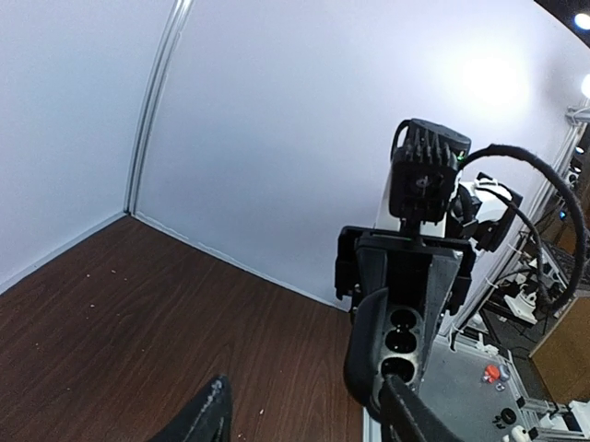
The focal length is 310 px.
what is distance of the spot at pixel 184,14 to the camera I'd estimate 61.3 cm.
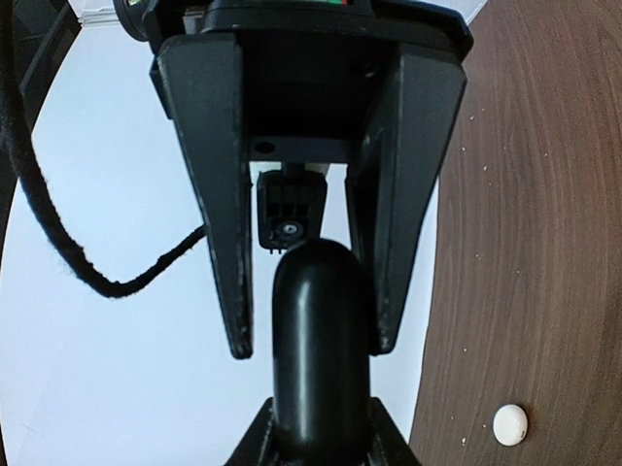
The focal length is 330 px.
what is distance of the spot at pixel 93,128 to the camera I'd estimate 57.2 cm.
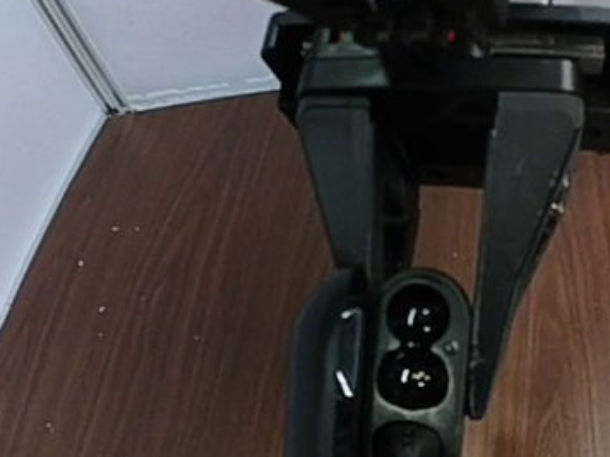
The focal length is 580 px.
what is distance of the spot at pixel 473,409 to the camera I'd estimate 12.5 cm.
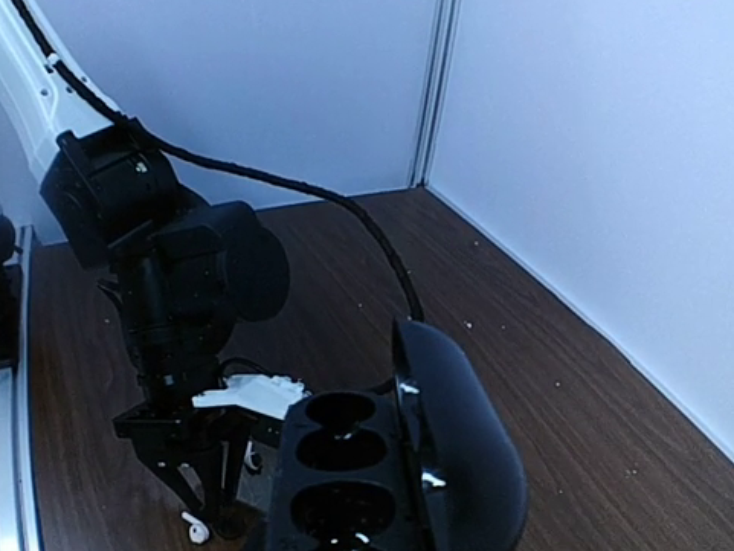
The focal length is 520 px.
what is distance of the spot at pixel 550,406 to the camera I'd estimate 55.4 cm.
